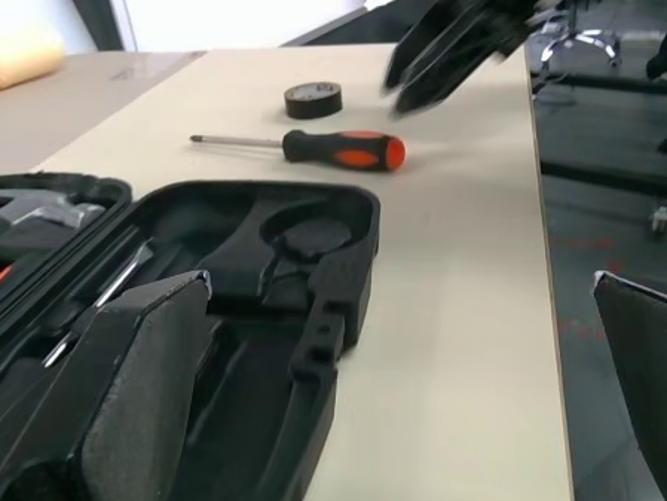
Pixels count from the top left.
Prompt: The spot at column 388, row 156 — depth? No need to be exact. Tell me briefly.
Response: Roughly 378 millimetres from the viewpoint.

Prompt: Is it the case that the small black tape roll located at column 314, row 100 lies farther from the camera than the spot at column 496, row 183? Write 1 for yes and 0 for no.
Response: 1

Prompt: Taking the spot at column 69, row 321 as the closer one, how much farther is the spot at column 450, row 83? No need to be exact. Tell me briefly.
Response: 116 millimetres, approximately.

